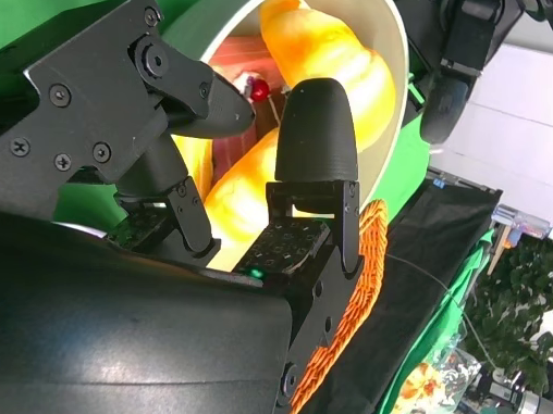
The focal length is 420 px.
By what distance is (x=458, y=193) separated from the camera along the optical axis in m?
1.216

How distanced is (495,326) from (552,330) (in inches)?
22.98

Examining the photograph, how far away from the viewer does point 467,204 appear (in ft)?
3.887

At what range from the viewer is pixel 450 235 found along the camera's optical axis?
1.136 m

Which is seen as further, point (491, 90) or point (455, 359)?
point (491, 90)

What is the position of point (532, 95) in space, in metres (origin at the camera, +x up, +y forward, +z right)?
(0.634, 2.289, 1.448)

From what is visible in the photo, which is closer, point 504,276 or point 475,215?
point 475,215

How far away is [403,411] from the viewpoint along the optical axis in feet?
3.174

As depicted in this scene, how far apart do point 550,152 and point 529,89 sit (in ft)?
1.313

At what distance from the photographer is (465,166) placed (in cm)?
278.6

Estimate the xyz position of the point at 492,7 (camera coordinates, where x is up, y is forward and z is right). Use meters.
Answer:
(0.136, 0.275, 0.146)

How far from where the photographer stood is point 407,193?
0.755 m

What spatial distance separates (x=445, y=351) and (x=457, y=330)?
0.122 meters

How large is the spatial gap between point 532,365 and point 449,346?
11.687 feet

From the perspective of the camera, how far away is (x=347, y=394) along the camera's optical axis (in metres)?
0.918

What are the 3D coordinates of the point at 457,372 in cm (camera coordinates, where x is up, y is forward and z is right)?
(-38.9, 96.5, 42.6)

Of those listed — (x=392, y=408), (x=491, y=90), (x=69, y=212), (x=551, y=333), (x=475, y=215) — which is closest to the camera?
(x=69, y=212)

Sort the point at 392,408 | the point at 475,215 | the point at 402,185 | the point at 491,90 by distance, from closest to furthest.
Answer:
the point at 402,185, the point at 392,408, the point at 475,215, the point at 491,90

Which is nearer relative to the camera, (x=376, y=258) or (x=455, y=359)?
(x=376, y=258)

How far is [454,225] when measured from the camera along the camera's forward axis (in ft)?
3.796

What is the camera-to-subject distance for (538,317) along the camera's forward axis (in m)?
3.951

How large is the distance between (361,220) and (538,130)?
2.472 meters

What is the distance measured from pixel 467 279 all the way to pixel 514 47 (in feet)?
5.735
